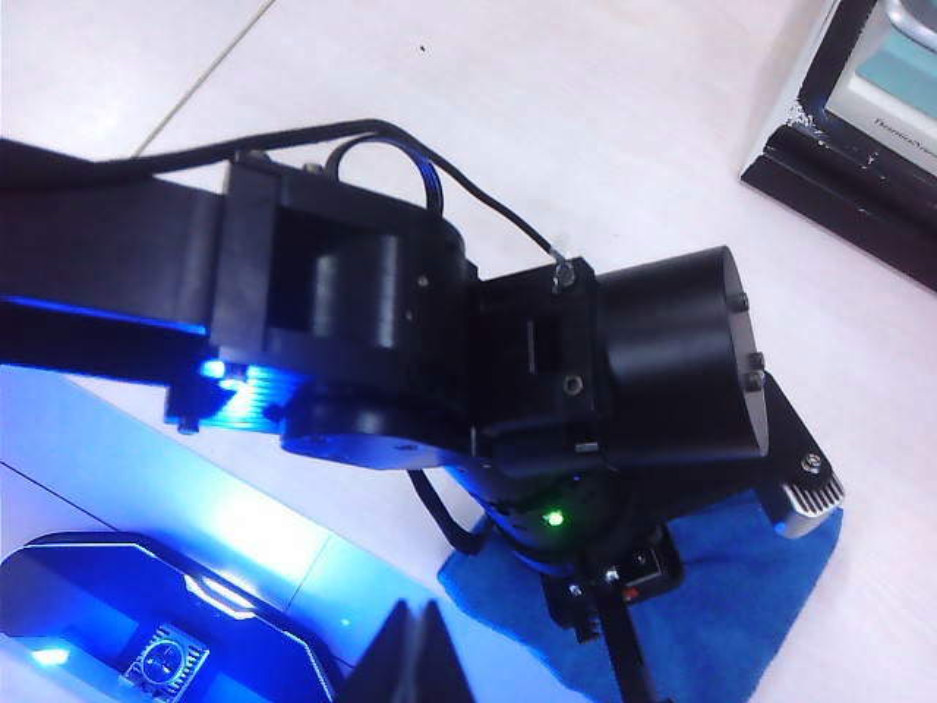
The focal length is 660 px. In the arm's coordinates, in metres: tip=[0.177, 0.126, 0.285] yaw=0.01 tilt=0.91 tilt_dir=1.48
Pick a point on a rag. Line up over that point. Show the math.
Rag: at (748, 579)
Where the gripper would land: (393, 599)
Error right in the image ≈ 0.176 m
Error up in the image ≈ 0.014 m
Image right, in the arm's axes = (cos(yaw), sin(yaw)) = (cos(0.01), sin(0.01)) = (1.000, 0.010)
Image up, in the arm's axes = (-sin(yaw), cos(yaw)) = (-0.010, 1.000)
Move = error right × image right + error up × image up = 0.176 × (1.000, 0.010) + 0.014 × (-0.010, 1.000) = (0.176, 0.016) m
Target = tip + move = (0.177, 0.126) + (0.176, 0.016) = (0.353, 0.142) m
Distance to move = √(0.176² + 0.016²) = 0.177 m
Lined up before the move (within 0.02 m)? 0.177 ≥ 0.02, so no
